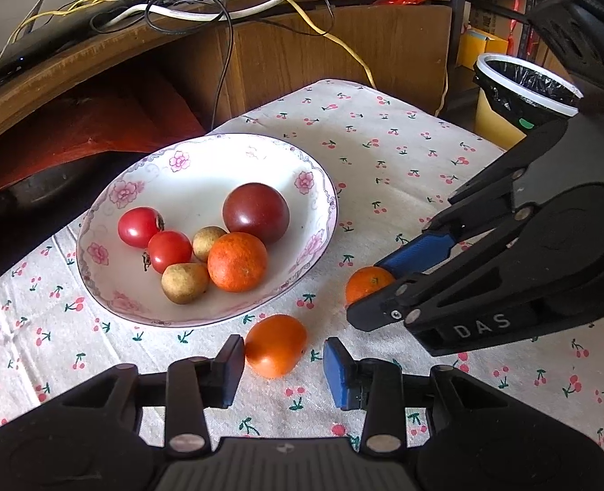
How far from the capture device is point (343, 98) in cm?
36.0

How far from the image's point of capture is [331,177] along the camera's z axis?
0.917ft

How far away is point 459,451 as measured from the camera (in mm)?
52

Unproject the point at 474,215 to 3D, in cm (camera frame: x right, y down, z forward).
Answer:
(8.9, -1.6, 15.6)

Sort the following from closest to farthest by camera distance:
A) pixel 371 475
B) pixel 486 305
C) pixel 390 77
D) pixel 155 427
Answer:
1. pixel 371 475
2. pixel 486 305
3. pixel 155 427
4. pixel 390 77

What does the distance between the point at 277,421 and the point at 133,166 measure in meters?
0.224

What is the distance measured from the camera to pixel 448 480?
45 millimetres

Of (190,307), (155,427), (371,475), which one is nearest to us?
(371,475)

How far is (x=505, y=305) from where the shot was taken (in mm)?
80

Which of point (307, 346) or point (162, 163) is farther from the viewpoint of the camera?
point (162, 163)

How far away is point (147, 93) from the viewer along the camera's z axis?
1.364ft

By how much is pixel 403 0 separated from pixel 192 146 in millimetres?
391

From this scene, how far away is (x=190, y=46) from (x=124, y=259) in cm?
32.1

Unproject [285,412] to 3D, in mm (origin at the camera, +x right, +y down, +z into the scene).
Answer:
(-8, 86, 157)

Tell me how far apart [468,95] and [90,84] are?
79.8cm

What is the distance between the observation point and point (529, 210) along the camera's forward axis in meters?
0.101

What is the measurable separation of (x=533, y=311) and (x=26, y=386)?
27.0 centimetres

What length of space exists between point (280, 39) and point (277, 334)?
12.70 inches

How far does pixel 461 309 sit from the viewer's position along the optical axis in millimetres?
92

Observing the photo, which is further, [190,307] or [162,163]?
[162,163]

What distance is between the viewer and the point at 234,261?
17.7 centimetres

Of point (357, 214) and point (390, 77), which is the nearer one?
point (357, 214)

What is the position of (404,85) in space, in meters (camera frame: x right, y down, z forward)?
(0.170, -0.265, 0.491)
